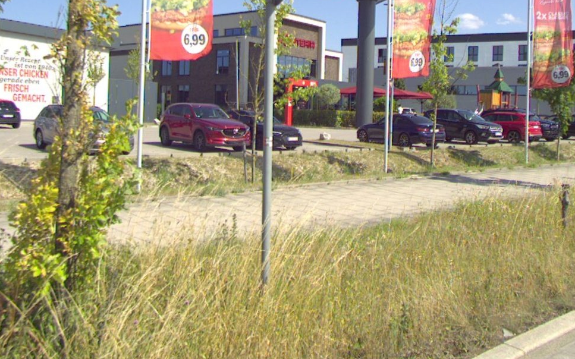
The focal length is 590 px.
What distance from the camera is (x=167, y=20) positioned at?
39.3 feet

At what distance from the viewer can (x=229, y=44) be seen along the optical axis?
4852cm

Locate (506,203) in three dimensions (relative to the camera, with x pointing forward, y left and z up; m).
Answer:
(8.42, -3.06, -0.31)

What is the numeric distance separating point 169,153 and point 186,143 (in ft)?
14.1

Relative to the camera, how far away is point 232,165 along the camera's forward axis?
60.4ft

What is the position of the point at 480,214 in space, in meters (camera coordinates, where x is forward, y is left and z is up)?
(7.99, -2.54, -0.43)

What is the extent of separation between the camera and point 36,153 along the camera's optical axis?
1744cm

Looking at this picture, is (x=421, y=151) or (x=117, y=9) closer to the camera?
(x=117, y=9)

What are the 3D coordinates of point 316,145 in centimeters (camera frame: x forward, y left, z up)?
(2506, -123, 141)

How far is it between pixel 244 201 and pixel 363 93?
110ft

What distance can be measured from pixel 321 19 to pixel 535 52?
36.3 m

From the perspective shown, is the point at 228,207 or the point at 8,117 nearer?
the point at 228,207

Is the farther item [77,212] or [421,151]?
[421,151]

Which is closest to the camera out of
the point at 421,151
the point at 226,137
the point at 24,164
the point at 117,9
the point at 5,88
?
the point at 117,9

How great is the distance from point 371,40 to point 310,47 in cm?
1516

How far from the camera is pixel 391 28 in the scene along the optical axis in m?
16.3

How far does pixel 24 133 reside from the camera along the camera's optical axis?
26.2 m

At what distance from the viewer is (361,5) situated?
133ft

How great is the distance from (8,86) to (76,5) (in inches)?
1432

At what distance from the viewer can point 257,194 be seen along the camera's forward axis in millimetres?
9341

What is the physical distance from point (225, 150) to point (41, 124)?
20.4 feet

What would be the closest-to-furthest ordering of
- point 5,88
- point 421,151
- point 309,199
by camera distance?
point 309,199 → point 421,151 → point 5,88

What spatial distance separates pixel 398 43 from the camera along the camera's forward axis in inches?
651
